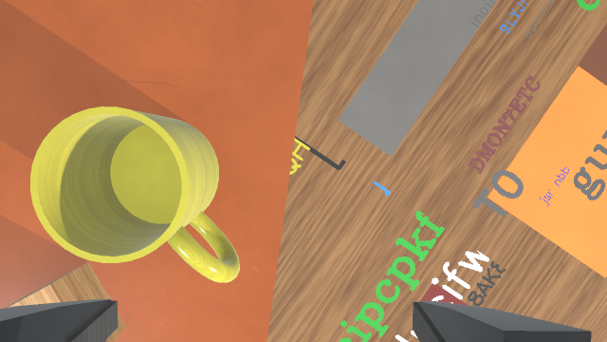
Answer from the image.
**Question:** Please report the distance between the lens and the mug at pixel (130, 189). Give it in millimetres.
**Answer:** 282

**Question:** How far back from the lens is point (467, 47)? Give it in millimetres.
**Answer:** 286

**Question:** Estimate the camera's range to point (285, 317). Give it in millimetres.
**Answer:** 293

